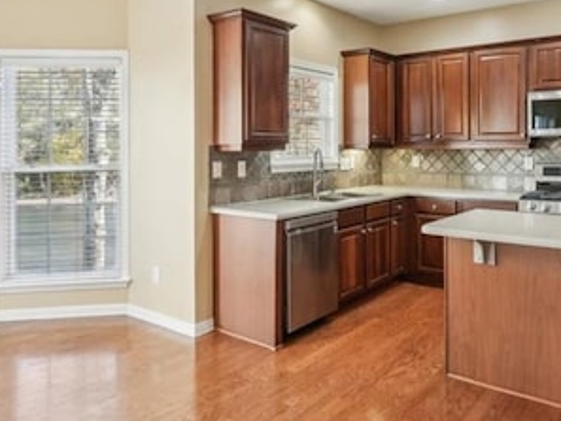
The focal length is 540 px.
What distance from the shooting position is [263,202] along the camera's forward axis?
175 inches

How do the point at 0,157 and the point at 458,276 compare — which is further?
the point at 0,157

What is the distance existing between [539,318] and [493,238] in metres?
0.53

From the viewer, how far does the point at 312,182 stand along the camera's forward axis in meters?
5.11

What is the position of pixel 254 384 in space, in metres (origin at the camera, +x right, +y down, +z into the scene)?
(-0.14, 0.98, 3.26)

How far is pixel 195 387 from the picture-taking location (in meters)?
3.22

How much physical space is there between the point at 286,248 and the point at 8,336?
6.90ft

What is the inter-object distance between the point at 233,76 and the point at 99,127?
1.25 meters

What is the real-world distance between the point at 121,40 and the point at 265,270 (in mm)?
2182

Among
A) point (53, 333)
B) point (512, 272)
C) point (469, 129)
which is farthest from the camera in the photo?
point (469, 129)

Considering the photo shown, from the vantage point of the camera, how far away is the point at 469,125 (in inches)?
204

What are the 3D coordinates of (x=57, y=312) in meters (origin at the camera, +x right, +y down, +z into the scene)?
(-1.75, 0.78, 4.47)

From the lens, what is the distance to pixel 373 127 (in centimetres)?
541

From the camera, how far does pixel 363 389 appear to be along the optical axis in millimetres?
3146

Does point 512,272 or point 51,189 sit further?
point 51,189

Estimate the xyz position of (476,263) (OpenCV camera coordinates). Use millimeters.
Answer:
(1129, 292, 3078)

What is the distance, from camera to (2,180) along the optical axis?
429 centimetres

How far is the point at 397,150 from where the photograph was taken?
6083mm

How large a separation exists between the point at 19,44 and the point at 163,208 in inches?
67.1

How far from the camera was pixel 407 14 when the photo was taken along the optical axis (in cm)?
546

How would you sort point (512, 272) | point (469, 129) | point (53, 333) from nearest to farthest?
point (512, 272)
point (53, 333)
point (469, 129)

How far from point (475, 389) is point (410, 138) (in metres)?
3.10

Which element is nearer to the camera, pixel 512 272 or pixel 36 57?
pixel 512 272
